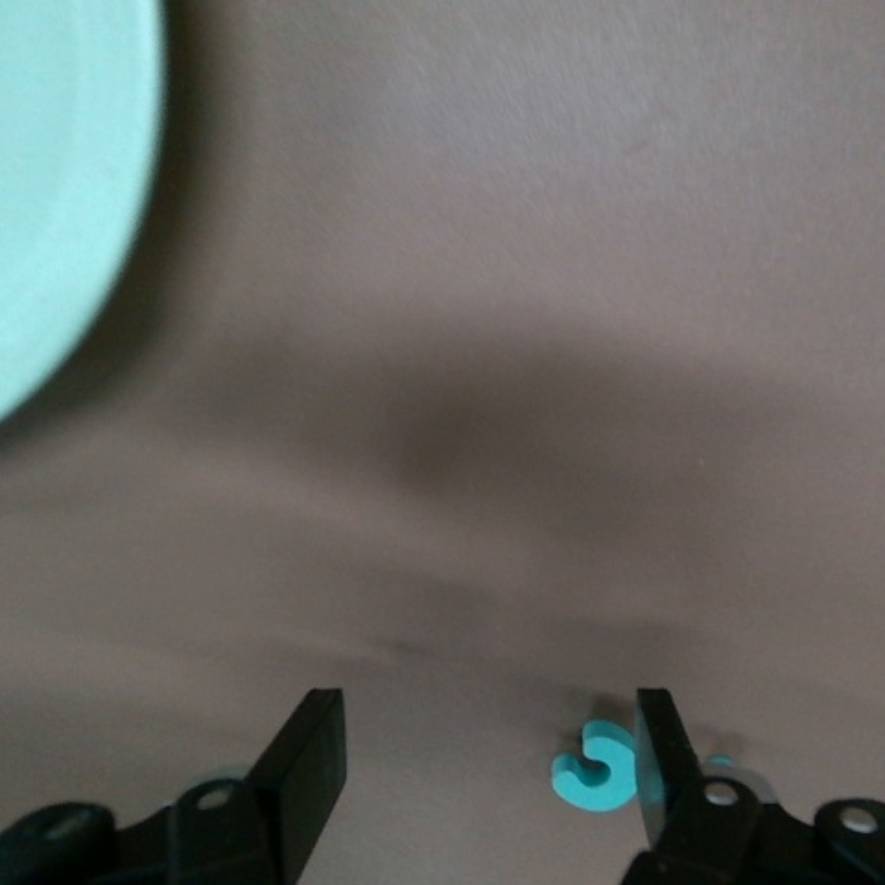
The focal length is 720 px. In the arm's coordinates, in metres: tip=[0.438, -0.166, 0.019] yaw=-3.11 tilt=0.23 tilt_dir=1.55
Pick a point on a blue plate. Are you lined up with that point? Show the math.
Blue plate: pixel (50, 83)
Going straight down, the gripper lands at: (495, 652)
Gap right in the picture ~ -0.088 m
Gap up in the picture ~ 0.138 m
Picture right, in the arm's axes = (cos(yaw), sin(yaw)) = (cos(-3.11), sin(-3.11)) = (-1.000, -0.032)
Picture up, in the arm's axes = (-sin(yaw), cos(yaw)) = (0.032, -1.000)
Move = gap right * picture right + gap up * picture up = -0.088 * (-1.000, -0.032) + 0.138 * (0.032, -1.000) = (0.092, -0.135) m
Target = tip + move = (0.438, -0.166) + (0.092, -0.135) = (0.530, -0.301) m
Distance to move = sqrt(0.092**2 + (-0.135)**2) = 0.163 m
Lined up (within 0.02 m)? 0.163 >= 0.02, so no
